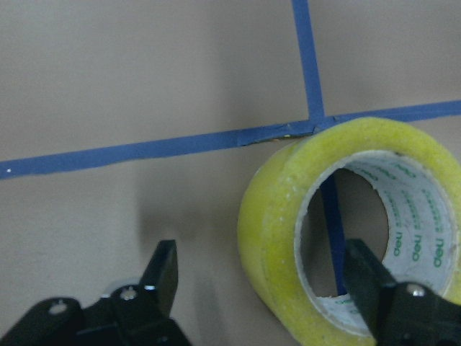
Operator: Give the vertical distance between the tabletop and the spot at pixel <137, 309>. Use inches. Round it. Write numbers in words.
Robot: three inches
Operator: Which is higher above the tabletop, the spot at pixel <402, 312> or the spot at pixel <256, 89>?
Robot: the spot at pixel <402, 312>
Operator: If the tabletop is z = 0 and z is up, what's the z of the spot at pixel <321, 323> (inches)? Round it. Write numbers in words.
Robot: two inches
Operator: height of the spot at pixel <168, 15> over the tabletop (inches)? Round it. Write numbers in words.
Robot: zero inches
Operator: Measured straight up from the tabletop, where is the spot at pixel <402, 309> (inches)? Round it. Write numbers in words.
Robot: four inches
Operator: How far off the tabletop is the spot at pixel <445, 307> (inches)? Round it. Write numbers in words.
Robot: four inches
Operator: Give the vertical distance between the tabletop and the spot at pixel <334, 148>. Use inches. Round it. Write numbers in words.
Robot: two inches
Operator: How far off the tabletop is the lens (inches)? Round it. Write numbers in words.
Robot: seven inches
